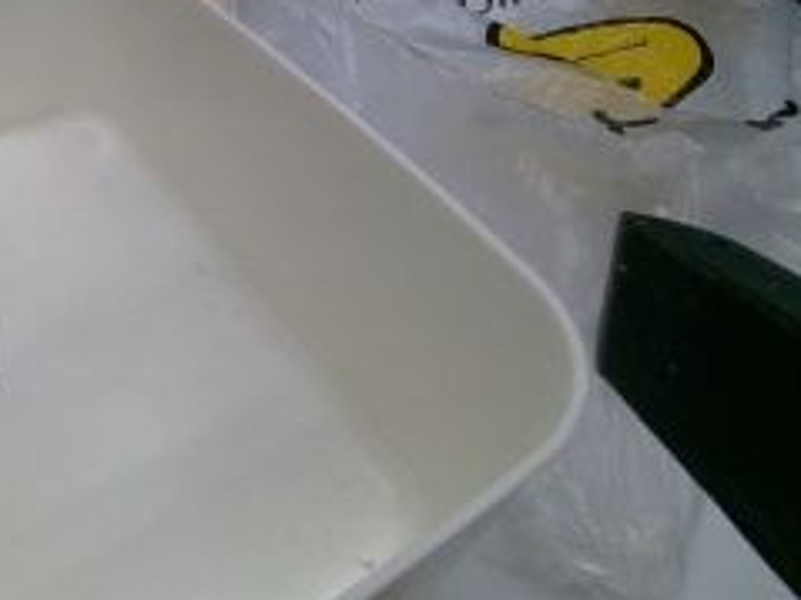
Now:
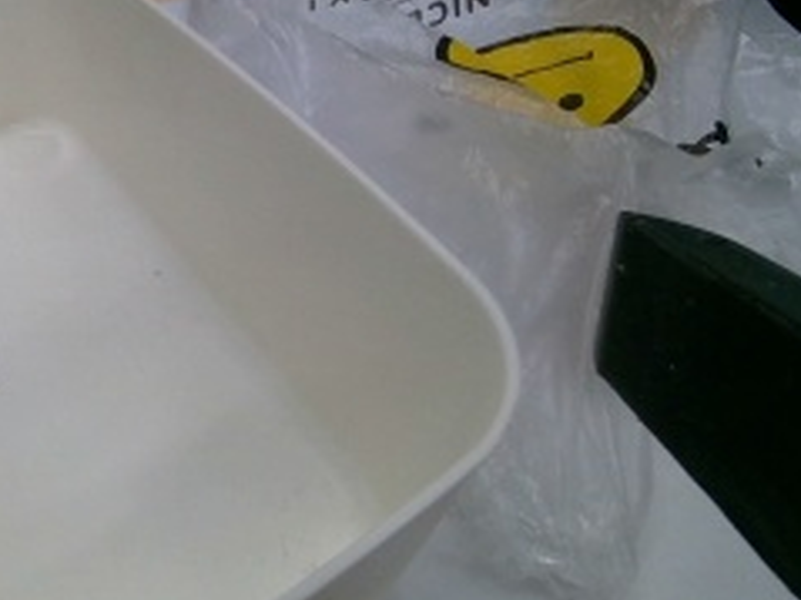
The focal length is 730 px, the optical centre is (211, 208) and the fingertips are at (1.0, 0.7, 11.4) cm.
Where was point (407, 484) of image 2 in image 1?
[461, 485]
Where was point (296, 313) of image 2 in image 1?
[342, 309]
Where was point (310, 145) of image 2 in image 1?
[360, 137]
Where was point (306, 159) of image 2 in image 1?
[360, 154]
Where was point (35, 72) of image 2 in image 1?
[77, 64]
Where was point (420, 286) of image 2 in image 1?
[479, 284]
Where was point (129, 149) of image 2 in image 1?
[170, 142]
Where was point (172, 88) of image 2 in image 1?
[221, 83]
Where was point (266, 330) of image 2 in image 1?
[308, 326]
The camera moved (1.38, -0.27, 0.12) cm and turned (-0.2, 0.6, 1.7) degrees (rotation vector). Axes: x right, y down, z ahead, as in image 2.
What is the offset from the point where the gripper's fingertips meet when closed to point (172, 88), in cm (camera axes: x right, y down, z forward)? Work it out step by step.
In image 1: (221, 83)
Lens distortion: small
With the camera's turn undone = (221, 83) rotated by (0.2, -0.6, -1.7) degrees = (210, 80)
Disparity in x = 210 - 172 = 38 px
Pixels from centre = 210 - 211 = -1 px
Depth = (focal length * move right - pixels from centre * move ahead) / disparity = (730 * 1.38 - (-1) * 0.12) / 38 = (1007.4 - (-0.12)) / 38 = 1007.52 / 38 = 26.5 cm
Right of the camera = (x - centre x) * depth / focal length = (172 - 211) * 26.5 / 730 = -1.4 cm
Down from the camera = (y - centre y) * depth / focal length = (88 - 208) * 26.5 / 730 = -4.4 cm
From the fingertips = (right, down, depth) - fingertips = (-1.4, -4.4, 26.5) - (1.0, 0.7, 11.4) = (-2.4, -5.1, 15.1) cm
Between the fingers? no
